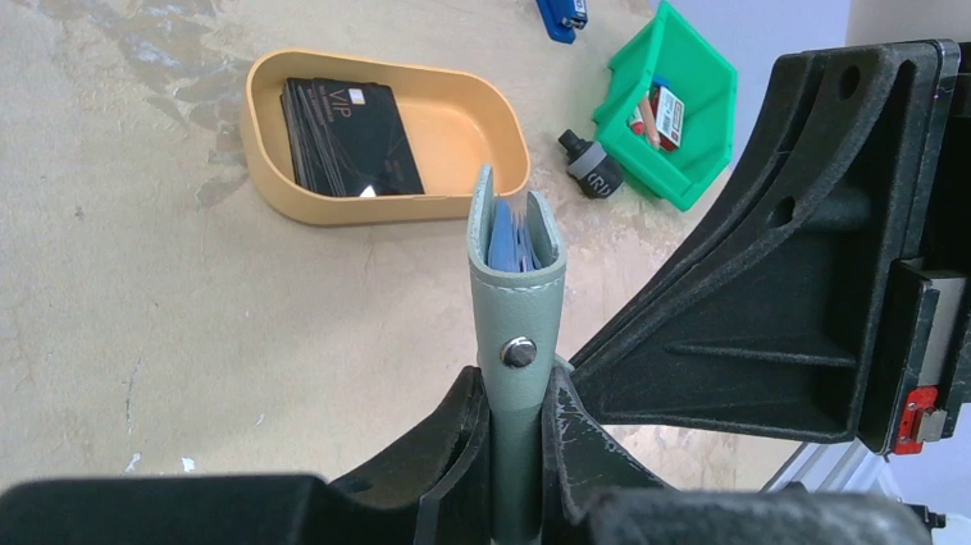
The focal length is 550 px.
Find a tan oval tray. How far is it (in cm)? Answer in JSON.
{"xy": [461, 124], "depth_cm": 43.7}
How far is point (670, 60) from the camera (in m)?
0.60
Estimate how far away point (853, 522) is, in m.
0.03
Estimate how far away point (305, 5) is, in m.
0.39
